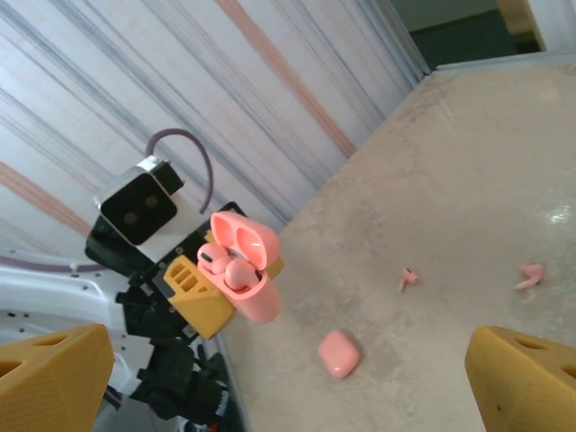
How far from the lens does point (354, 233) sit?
610mm

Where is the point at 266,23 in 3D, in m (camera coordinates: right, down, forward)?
(-0.039, -0.389, 0.723)

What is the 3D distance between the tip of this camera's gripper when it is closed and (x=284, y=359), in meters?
0.469

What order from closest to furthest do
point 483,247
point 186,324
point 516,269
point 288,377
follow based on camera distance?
point 186,324 → point 516,269 → point 483,247 → point 288,377

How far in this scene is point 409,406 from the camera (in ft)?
1.185

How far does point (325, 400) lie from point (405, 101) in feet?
2.121

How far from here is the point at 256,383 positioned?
0.532m

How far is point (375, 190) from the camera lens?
0.649 metres

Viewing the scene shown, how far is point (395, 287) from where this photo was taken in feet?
1.553

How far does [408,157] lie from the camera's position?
0.646 metres

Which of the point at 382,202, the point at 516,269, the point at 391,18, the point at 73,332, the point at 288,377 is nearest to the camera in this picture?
the point at 73,332

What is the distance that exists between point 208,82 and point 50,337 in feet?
2.322

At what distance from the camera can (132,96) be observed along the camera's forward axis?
0.681 m

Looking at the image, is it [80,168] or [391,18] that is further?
[391,18]

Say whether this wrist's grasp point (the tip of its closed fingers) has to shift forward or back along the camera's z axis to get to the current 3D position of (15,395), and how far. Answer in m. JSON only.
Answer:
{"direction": "back", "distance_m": 0.030}

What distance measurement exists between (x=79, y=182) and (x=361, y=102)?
25.06 inches

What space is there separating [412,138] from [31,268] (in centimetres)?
63.0

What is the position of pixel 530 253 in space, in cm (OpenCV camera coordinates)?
(26.3, 4.3, 37.8)

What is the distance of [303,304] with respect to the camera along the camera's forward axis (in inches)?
22.77

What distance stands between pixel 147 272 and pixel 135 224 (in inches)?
1.57

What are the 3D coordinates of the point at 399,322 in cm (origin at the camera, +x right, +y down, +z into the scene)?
(13.9, 13.4, 43.5)

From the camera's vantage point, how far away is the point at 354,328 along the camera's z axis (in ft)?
1.559

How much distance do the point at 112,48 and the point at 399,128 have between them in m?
0.577

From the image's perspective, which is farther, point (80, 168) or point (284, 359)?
point (80, 168)

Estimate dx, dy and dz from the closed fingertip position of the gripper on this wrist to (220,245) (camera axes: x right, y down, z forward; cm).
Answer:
(-3.9, -1.6, 11.3)

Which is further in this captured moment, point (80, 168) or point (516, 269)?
point (80, 168)

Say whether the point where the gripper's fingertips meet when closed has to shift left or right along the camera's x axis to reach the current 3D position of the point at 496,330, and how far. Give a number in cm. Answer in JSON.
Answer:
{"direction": "right", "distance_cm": 5.1}
